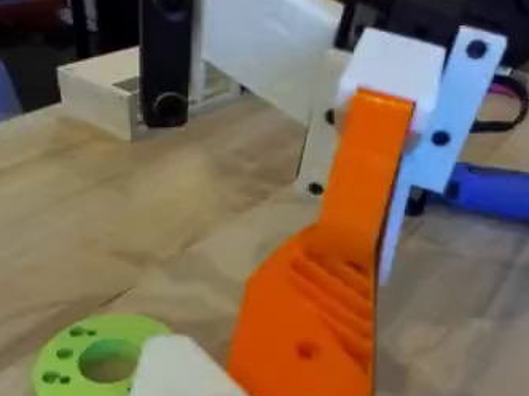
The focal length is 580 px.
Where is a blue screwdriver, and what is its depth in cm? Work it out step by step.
Location: (510, 194)
Endpoints: (513, 220), (521, 172)
Span in the image = sqrt((521 - 513)**2 + (220 - 172)**2) = 49 px
Actual span ~ 4.5 cm
Depth = focal length * actual span / span in the image = 580 * 4.5 / 49 = 53.3 cm
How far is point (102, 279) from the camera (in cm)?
43.9
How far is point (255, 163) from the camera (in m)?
0.611
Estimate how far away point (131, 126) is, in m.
0.616
